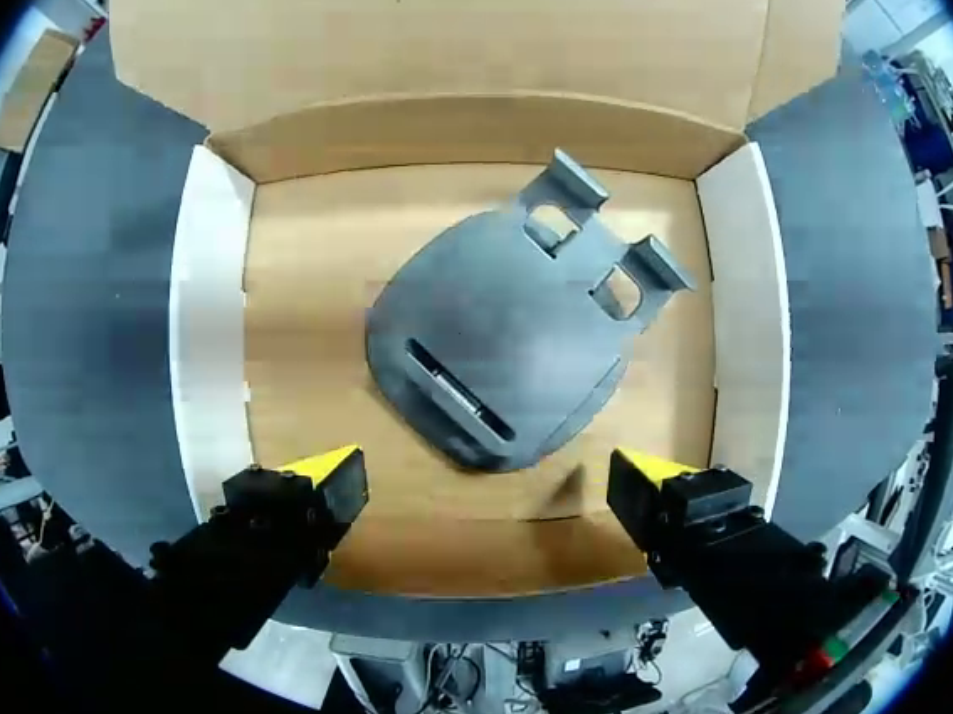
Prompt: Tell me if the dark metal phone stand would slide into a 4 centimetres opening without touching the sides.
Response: no

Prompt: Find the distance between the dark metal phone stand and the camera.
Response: 9.7 centimetres

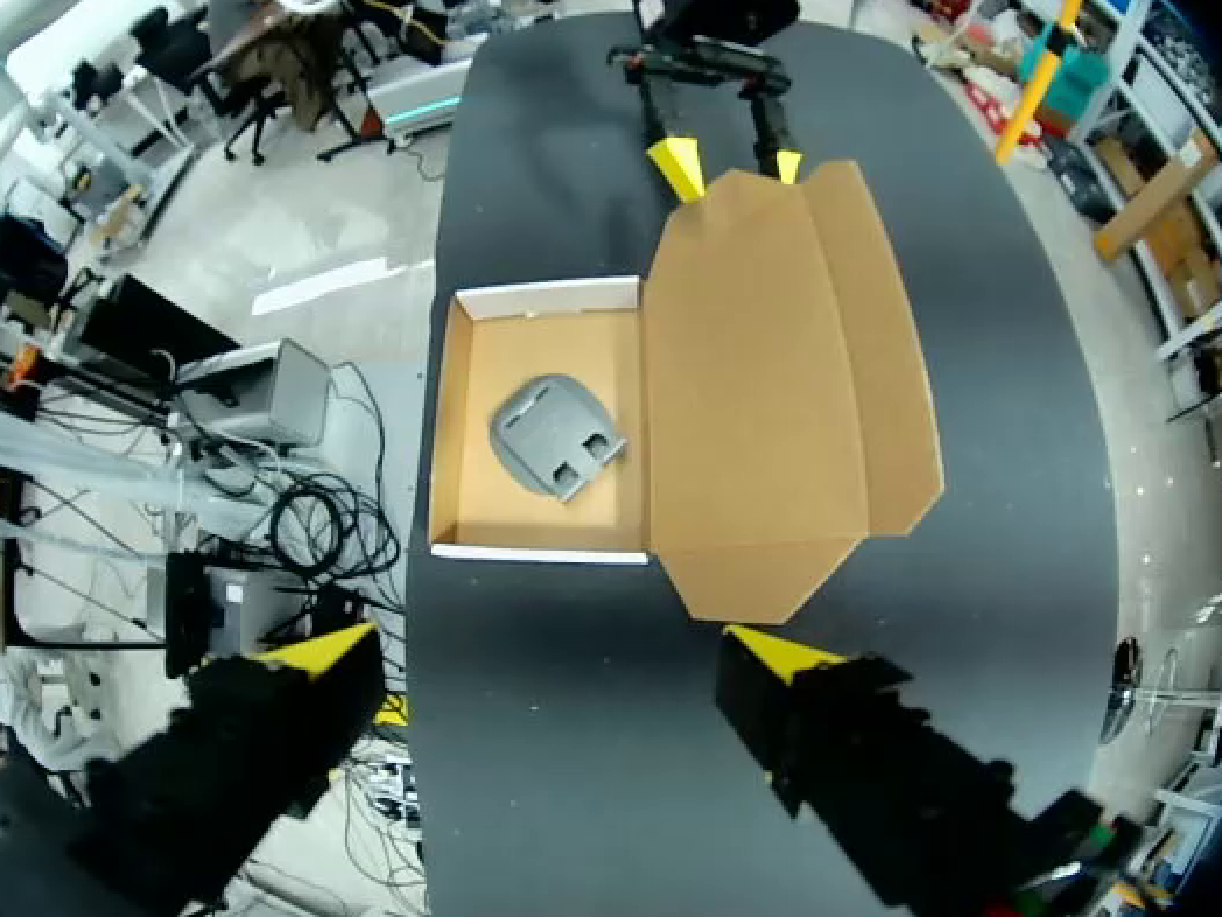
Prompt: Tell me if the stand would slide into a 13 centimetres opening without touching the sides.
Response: yes

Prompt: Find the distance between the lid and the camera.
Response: 23.4 centimetres

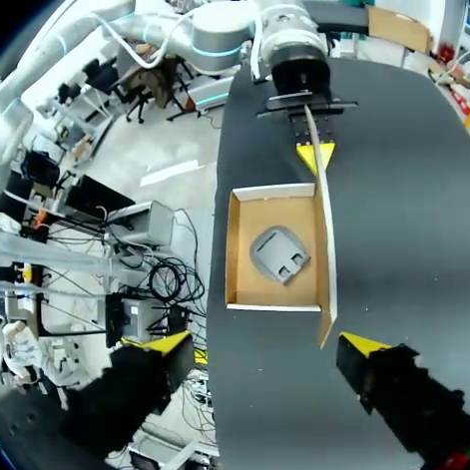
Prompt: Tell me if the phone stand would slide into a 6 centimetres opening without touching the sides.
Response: no

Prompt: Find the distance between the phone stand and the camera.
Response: 33.2 centimetres

